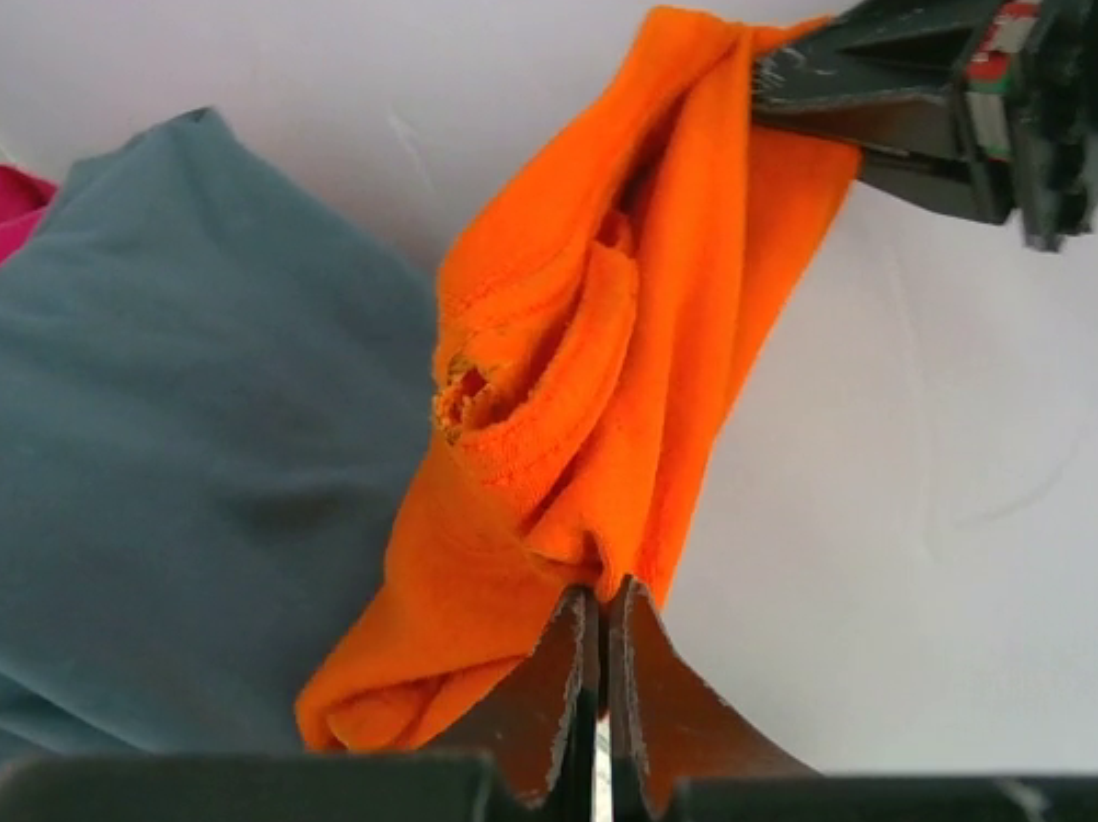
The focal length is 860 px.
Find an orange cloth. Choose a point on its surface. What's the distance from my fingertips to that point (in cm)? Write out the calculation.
Where the fingertips would meet: pixel (605, 606), depth ≈ 14.9 cm
Orange cloth: pixel (619, 286), depth ≈ 16.4 cm
Forward = object depth − fingertip depth = 16.4 − 14.9 = 1.5 cm
Right of the fingertips ≈ 0.2 cm
Down from the fingertips ≈ -5.9 cm
Distance = √(forward² + right² + down²) = √(1.5² + 0.2² + (-5.9)²) = 6.1 cm
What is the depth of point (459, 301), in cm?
15.9
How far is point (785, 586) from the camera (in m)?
0.46
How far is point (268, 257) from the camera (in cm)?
33.5
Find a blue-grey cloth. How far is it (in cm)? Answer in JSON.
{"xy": [167, 424], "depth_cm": 26.7}
